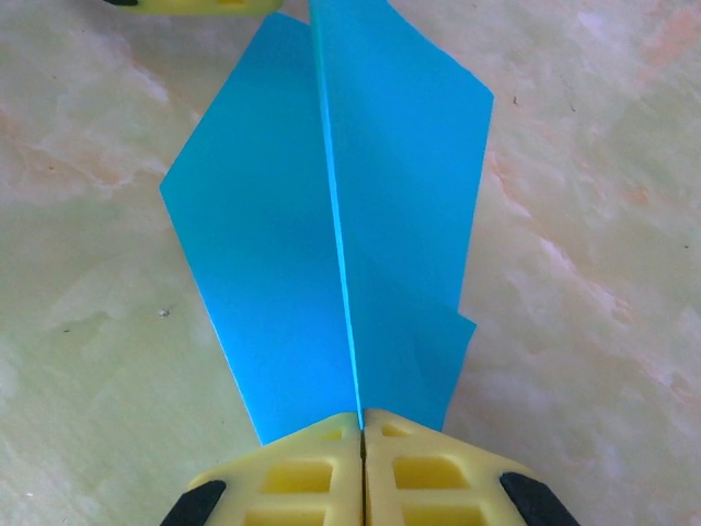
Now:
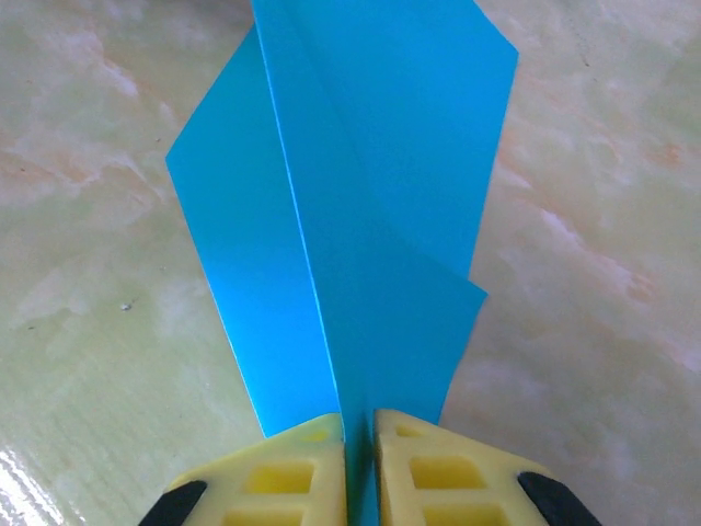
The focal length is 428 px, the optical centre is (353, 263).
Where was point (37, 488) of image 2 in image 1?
[80, 493]
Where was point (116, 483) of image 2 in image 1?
[160, 489]
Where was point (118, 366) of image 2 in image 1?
[158, 372]
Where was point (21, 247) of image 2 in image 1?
[52, 247]
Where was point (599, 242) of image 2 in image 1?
[588, 269]
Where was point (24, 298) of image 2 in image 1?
[58, 300]
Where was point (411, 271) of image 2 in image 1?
[434, 288]
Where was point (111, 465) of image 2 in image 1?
[154, 470]
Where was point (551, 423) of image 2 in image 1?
[554, 429]
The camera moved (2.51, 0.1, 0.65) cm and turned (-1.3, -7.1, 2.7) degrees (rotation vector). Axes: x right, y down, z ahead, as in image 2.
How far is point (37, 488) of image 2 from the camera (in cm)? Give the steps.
Match in image 1: (80, 493)
Lens distortion: small
Corrected for the turn = (80, 493) rotated by (1.3, 7.1, -2.7) degrees = (162, 477)
Parallax in x = 162 − 37 = 125 px
Pixels from centre = 162 − 353 = -191 px
Depth = (focal length × move right − pixels from centre × move ahead) / parallax = (428 × 2.51 − (-191) × 0.65) / 125 = (1074.28 − (-124.15)) / 125 = 1198.43 / 125 = 9.6 cm
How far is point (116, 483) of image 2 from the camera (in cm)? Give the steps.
Match in image 1: (160, 489)
Lens distortion: small
Corrected for the turn = (160, 489) rotated by (1.3, 7.1, -2.7) degrees = (232, 474)
Parallax in x = 232 − 116 = 116 px
Pixels from centre = 232 − 353 = -121 px
Depth = (focal length × move right − pixels from centre × move ahead) / parallax = (428 × 2.51 − (-121) × 0.65) / 116 = (1074.28 − (-78.65)) / 116 = 1152.93 / 116 = 9.9 cm
